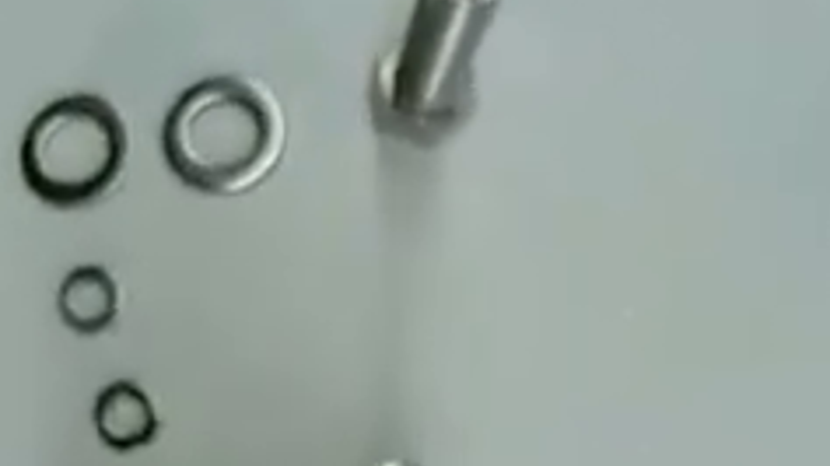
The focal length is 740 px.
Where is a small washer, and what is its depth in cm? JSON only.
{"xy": [218, 92], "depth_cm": 21.5}
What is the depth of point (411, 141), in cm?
21.9
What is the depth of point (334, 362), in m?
0.198
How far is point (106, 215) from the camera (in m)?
0.200
